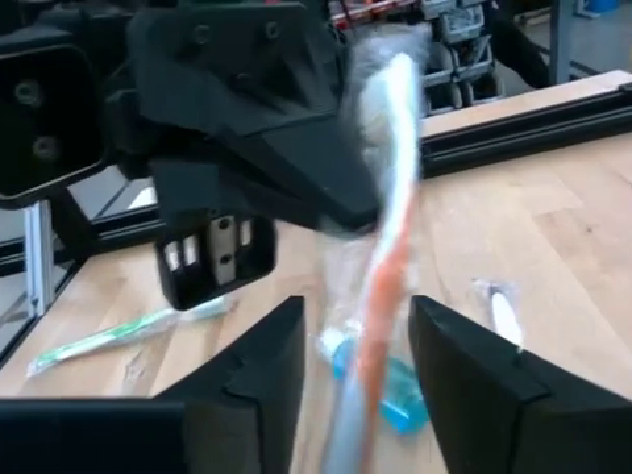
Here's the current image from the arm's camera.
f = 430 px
Q1. From the camera's viewpoint, is pixel (414, 439) closer in than pixel (136, 356)?
A1. Yes.

Q2. Estimate the distance between the camera and pixel (248, 30). In mm, please. Roughly is fine.
A2. Pixel (248, 30) has a depth from the camera of 128 mm.

Q3. Is pixel (552, 216) or is pixel (182, 70) the farther one from the camera?
A3. In this photo, of pixel (552, 216) and pixel (182, 70), the more distant one is pixel (552, 216).

Q4. depth check: pixel (547, 382) vs pixel (136, 302), which is farther
A4. Of pixel (547, 382) and pixel (136, 302), the more remote from the camera is pixel (136, 302).

Q5. what is distance between pixel (182, 70) and pixel (136, 356)
In mm, please. Roughly is fine.
A5. Going straight from pixel (182, 70) to pixel (136, 356) covers 311 mm.

